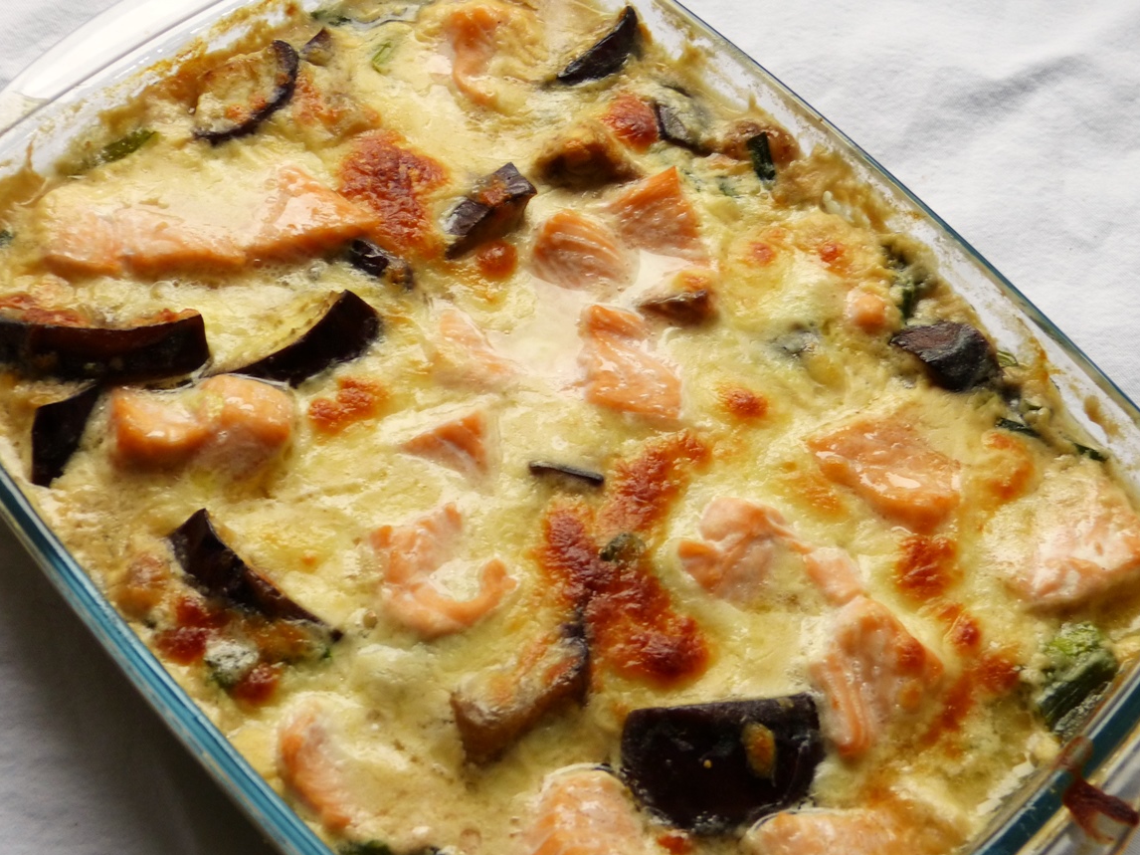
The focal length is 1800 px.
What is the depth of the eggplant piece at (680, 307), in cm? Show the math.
Opposite edges: (640, 311), (711, 302)
Physical span ≈ 2.0 cm
Span in pixels = √((711 − 640)² + (311 − 302)²) = 72 px
Distance from the camera = focal length × physical span / span in pixels = 1800 × 2.0 / 72 = 50.0 cm
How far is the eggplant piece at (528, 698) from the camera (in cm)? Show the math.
Opposite edges: (459, 731), (589, 653)
Physical span ≈ 3.7 cm
Span in pixels = √((589 − 459)² + (731 − 653)²) = 152 px
Distance from the camera = focal length × physical span / span in pixels = 1800 × 3.7 / 152 = 43.8 cm
